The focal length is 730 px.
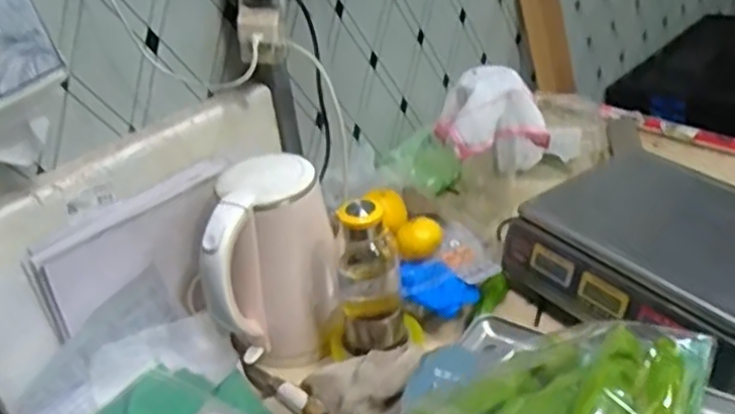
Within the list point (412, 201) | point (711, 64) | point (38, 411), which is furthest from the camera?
point (711, 64)

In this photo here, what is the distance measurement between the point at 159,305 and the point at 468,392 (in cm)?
44.6

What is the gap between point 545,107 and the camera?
4.264 ft

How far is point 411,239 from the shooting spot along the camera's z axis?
0.897 m

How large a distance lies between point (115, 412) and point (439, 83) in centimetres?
73.1

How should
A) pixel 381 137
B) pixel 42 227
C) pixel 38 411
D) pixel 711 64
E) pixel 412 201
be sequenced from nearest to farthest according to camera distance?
pixel 42 227 < pixel 38 411 < pixel 412 201 < pixel 381 137 < pixel 711 64

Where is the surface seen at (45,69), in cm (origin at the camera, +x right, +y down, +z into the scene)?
(-30.1, -12.9, 67.9)

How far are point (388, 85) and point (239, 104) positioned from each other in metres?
0.321

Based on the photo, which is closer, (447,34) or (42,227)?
(42,227)

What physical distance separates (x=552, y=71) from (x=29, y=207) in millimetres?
1031

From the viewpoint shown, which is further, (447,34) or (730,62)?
(730,62)

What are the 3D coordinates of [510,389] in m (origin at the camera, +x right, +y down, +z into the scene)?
(0.128, 0.163, 0.649)

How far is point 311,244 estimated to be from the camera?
851mm

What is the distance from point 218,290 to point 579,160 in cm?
67.0

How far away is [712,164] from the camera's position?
1.200 meters

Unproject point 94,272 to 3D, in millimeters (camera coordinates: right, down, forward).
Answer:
(-319, 76, 847)

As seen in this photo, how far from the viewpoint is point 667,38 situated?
6.527ft

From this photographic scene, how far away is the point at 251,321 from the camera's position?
85.9 cm

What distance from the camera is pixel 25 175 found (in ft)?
2.714

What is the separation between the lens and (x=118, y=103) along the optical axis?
2.701 feet

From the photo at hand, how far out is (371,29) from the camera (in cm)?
108.9

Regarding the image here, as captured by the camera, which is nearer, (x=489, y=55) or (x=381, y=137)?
(x=381, y=137)

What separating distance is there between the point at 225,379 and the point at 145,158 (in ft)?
0.914
